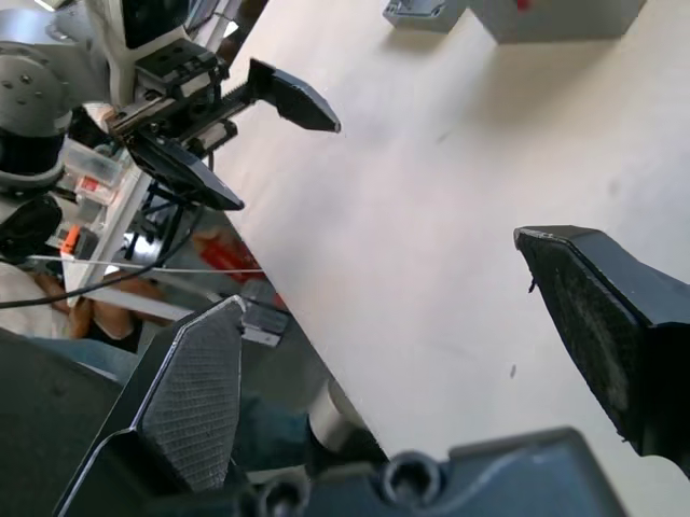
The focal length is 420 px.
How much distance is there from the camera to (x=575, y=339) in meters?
0.081

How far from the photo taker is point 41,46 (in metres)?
0.257

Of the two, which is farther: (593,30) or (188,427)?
(593,30)

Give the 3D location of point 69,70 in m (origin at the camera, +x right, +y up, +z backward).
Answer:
(-0.179, 0.120, -0.269)

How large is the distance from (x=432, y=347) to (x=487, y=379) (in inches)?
1.44

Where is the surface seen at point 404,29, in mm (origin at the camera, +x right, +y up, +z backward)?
(51, 197, -364)

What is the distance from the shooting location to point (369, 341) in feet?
0.857

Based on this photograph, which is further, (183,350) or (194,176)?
(194,176)

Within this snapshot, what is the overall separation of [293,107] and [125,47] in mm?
103

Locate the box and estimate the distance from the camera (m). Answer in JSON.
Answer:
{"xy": [560, 16], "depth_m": 0.224}

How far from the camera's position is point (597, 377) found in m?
0.075

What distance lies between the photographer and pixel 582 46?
0.227 metres

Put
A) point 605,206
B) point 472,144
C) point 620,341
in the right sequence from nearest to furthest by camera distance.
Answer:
point 620,341, point 605,206, point 472,144

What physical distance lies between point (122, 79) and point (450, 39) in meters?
0.228

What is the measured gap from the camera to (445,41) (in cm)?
31.6

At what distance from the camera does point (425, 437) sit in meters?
0.210

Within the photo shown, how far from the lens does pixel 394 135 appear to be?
1.042 ft

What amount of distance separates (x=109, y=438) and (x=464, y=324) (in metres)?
0.181
